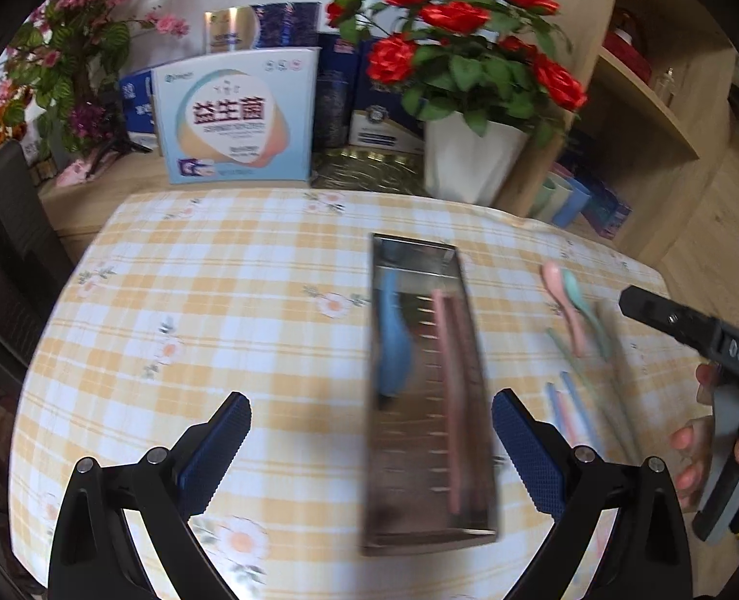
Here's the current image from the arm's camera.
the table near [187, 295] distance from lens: 27cm
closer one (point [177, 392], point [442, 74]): Point [177, 392]
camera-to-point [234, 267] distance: 30cm
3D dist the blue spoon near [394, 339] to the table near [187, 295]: 22cm
